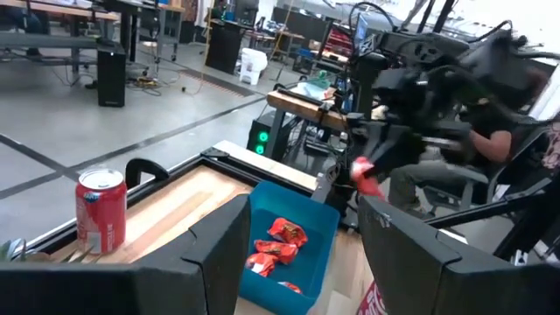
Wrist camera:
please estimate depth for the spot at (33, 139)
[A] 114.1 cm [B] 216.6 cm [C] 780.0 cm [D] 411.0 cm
[B]
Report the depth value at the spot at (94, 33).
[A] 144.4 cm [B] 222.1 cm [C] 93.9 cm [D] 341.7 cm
[D]
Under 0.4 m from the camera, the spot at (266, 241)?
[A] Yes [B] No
[B]
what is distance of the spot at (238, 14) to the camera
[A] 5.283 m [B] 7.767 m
[A]
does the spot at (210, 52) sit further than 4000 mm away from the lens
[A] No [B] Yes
[B]
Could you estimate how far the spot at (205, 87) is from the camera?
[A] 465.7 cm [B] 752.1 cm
[A]
